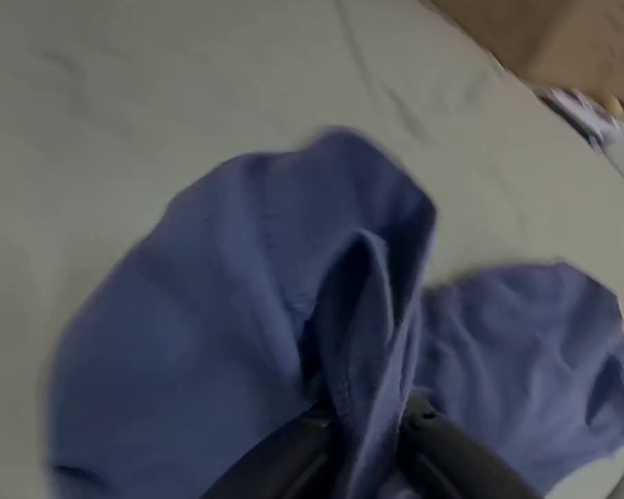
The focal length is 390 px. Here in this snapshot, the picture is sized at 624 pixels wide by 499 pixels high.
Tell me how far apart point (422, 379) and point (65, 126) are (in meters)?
0.353

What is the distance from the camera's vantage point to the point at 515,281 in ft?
0.901

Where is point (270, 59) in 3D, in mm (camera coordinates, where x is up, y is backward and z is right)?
(225, -434, -56)

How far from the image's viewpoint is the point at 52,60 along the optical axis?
13.83 inches

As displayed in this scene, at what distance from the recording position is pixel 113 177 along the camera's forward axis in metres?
0.283

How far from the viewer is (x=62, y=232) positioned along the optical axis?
0.245 metres

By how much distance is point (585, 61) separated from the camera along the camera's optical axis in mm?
642

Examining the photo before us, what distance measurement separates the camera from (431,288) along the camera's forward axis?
11.32 inches

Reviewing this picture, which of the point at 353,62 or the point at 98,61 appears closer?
the point at 98,61

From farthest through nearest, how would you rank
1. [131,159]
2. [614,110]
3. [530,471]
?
[614,110] → [131,159] → [530,471]

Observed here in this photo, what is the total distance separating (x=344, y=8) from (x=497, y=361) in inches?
24.66

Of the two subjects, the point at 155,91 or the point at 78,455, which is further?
the point at 155,91

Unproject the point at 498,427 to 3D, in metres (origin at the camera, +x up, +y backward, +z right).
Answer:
(-0.113, -0.209, 0.112)

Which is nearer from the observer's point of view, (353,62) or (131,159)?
(131,159)

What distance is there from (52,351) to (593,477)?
383 mm

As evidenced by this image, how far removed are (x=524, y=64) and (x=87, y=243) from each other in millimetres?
785

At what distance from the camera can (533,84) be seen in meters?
0.652

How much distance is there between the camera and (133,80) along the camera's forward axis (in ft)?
1.173

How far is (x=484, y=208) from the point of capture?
14.30 inches

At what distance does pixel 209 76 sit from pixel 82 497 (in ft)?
1.264

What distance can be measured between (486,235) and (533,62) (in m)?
0.525

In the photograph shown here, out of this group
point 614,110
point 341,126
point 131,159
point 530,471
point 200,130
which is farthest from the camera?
point 614,110

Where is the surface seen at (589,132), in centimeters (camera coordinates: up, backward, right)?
(21.3, -57.1, 50.2)
